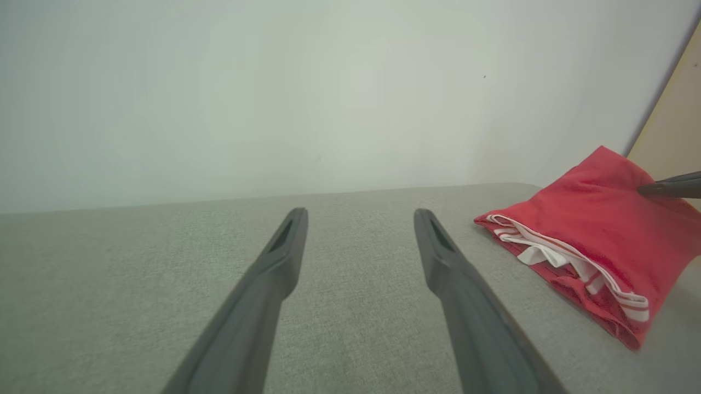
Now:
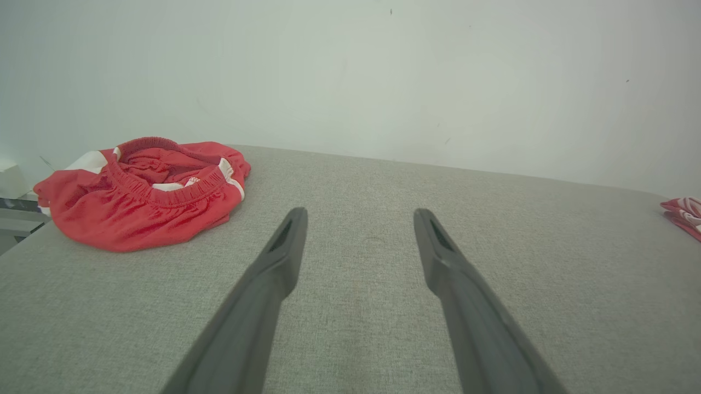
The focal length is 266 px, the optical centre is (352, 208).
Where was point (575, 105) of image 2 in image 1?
[437, 108]
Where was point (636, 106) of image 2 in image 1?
[489, 105]
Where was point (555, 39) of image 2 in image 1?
[408, 38]
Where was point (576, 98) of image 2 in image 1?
[437, 101]
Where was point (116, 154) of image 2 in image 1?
out of view
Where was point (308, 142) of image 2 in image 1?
[120, 183]
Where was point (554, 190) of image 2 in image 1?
[433, 207]
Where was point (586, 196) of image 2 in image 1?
[465, 208]
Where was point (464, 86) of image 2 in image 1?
[322, 94]
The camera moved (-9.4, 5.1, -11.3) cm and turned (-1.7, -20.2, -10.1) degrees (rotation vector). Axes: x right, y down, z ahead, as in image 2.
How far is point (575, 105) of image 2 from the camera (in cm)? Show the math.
In image 1: (437, 108)
Lens distortion: too large to triangulate
Estimated depth: about 59.1 cm
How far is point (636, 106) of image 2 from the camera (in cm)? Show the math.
In image 1: (489, 105)
Lens distortion: too large to triangulate
Estimated depth: about 58.8 cm
